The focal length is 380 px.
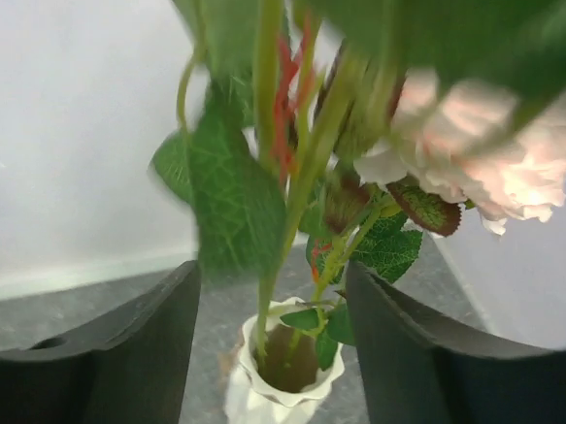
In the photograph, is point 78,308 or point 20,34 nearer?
point 20,34

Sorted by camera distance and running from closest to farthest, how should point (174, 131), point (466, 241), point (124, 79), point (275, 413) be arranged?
point (275, 413), point (124, 79), point (174, 131), point (466, 241)

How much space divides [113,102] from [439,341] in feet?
1.158

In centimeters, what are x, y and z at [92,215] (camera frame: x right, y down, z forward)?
(-22.6, 0.5, 44.5)

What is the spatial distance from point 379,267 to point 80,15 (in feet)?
0.929

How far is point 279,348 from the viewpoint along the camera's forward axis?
257 mm

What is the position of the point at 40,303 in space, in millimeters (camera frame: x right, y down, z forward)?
(-311, 117, 476)

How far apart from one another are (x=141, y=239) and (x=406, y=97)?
0.457 m

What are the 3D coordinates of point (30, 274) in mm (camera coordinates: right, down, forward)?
(-330, 81, 485)

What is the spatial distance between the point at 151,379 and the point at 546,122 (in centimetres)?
12.4

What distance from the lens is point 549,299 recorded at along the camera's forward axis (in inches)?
19.27

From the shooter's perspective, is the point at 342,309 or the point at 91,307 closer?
the point at 342,309

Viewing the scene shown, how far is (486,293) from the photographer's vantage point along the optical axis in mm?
577

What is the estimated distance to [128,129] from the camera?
0.373 meters

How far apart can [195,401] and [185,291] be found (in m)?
0.372

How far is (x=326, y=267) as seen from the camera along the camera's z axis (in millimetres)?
220

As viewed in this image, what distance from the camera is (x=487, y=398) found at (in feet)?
0.171

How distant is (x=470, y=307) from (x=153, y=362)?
0.578 metres

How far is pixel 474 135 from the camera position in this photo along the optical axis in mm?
110

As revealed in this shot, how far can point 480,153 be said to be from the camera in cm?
11.3

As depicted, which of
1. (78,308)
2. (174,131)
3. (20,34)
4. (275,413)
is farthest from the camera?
(78,308)

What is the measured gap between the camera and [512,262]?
0.535 m

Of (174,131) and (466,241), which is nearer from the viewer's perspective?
(174,131)
